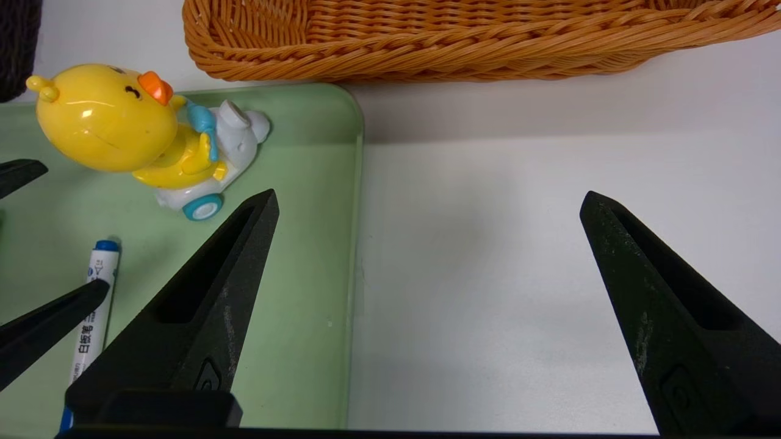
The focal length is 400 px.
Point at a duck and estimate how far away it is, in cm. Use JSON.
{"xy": [122, 128], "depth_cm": 18.5}
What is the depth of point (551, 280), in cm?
23.6
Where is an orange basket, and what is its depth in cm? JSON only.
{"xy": [427, 42], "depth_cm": 18.1}
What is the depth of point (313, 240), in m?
0.27
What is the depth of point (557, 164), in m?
0.25
